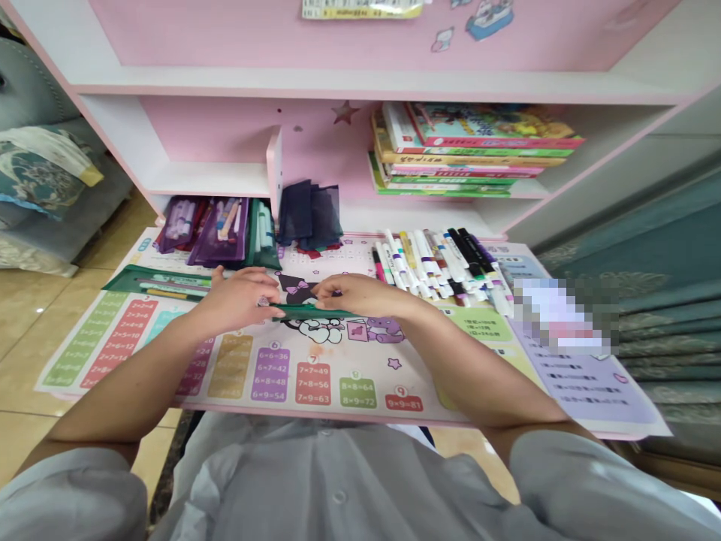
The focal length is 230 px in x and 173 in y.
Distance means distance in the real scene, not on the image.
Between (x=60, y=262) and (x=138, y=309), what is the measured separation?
1.072 meters

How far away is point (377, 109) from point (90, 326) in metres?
0.662

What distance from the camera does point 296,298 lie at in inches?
15.54

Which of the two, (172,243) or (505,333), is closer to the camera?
(172,243)

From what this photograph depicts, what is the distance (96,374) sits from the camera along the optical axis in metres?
0.223

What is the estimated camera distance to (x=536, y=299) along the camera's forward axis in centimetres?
50.5

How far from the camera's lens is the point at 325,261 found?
1.512ft

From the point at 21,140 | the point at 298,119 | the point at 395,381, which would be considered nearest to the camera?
the point at 395,381

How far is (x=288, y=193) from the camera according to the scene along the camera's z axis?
1.724 ft

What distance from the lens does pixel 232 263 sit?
353mm

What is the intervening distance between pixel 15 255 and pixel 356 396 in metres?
1.392

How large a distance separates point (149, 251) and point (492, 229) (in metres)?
0.746

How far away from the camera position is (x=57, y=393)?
198 millimetres

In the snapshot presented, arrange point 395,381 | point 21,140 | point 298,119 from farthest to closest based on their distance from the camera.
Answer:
point 21,140 > point 298,119 > point 395,381

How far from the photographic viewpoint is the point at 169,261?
1.190 ft

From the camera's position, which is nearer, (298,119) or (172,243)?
(172,243)

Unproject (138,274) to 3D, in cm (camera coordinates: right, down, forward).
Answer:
(-39.0, 1.1, 32.0)

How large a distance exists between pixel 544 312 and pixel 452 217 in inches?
12.27

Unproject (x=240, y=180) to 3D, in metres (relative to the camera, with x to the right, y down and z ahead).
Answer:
(-0.238, -0.246, 0.424)

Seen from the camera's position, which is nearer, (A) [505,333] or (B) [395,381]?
(B) [395,381]

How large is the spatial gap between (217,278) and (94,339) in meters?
0.235

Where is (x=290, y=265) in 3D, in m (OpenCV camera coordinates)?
(-0.134, -0.014, 0.433)

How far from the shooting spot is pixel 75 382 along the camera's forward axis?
8.25 inches
